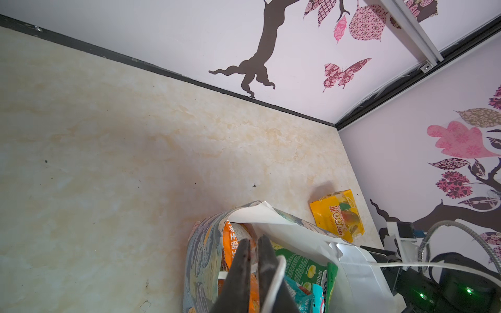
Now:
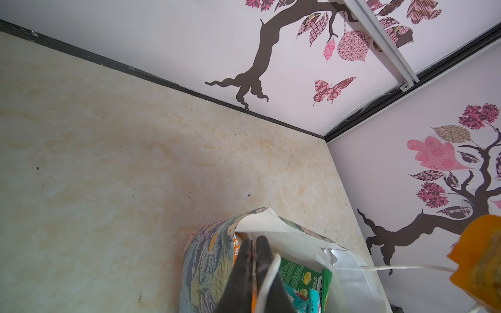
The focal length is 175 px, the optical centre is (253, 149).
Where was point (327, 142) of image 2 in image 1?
[338, 130]
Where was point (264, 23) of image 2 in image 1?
[267, 3]
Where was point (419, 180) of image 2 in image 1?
[440, 169]
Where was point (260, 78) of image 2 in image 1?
[265, 64]
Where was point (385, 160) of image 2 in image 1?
[402, 147]
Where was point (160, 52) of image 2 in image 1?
[161, 41]
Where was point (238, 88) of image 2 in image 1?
[243, 75]
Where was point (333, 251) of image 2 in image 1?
[338, 245]
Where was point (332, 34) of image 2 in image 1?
[343, 11]
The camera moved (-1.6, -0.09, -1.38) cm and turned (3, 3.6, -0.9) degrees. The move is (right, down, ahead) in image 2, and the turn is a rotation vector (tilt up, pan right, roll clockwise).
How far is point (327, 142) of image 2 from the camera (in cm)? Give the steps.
Match in image 1: (338, 130)
Lens distortion: small
With the camera's turn undone = (338, 130) rotated by (-3, -3.6, 0.9) degrees = (325, 141)
Disparity in x = 325 - 327 = -2 px, too small to triangulate
Depth ≈ 100.4 cm
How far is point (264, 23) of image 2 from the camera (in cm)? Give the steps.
Match in image 1: (267, 3)
Lens distortion: small, but non-square pixels can throw off triangulation
Depth ≈ 45.9 cm
